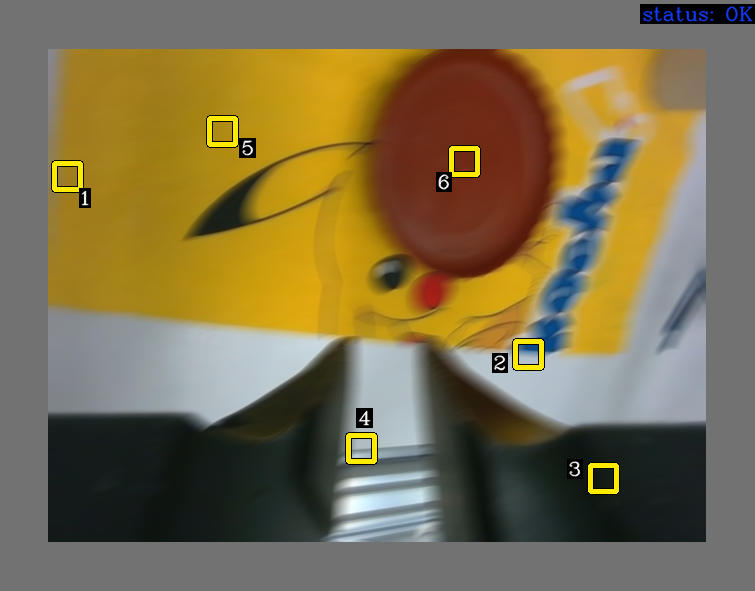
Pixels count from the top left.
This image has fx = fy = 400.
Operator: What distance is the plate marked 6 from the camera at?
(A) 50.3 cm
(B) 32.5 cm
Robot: B
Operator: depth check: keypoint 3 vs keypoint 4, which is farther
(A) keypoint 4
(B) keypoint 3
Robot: A
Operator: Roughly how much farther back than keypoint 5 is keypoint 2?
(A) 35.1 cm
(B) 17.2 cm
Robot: B
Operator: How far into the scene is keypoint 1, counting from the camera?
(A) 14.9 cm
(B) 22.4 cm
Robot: B
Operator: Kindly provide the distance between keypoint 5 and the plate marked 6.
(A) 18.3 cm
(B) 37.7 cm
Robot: A
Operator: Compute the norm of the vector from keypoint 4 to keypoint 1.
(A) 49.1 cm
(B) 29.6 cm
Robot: B
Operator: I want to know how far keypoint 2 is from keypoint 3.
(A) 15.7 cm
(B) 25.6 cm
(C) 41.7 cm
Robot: C
